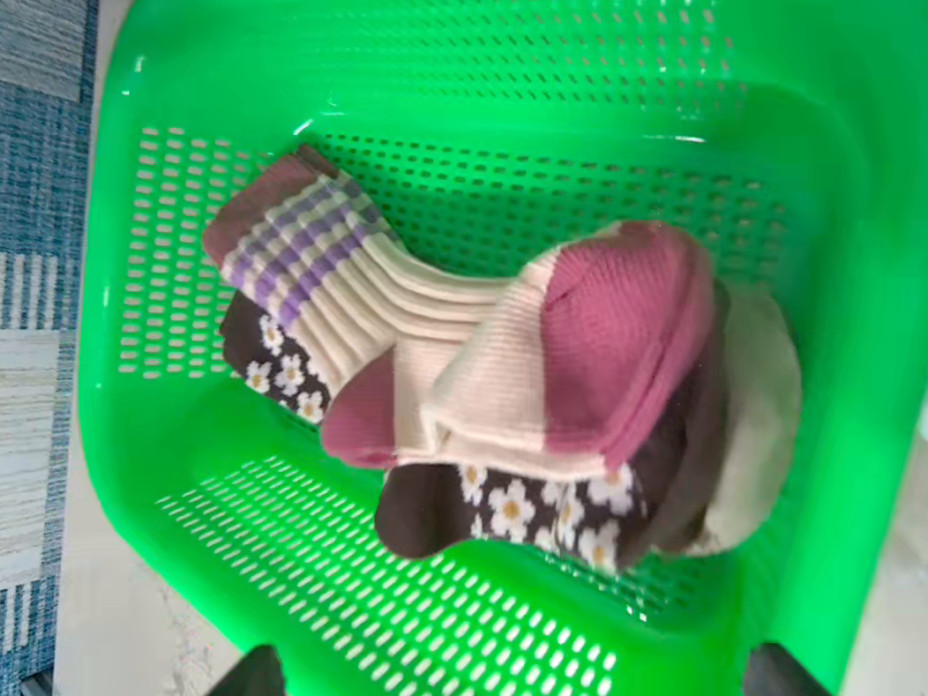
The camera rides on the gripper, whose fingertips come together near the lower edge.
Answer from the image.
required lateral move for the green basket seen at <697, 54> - right
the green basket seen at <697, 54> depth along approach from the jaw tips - 14.9 cm
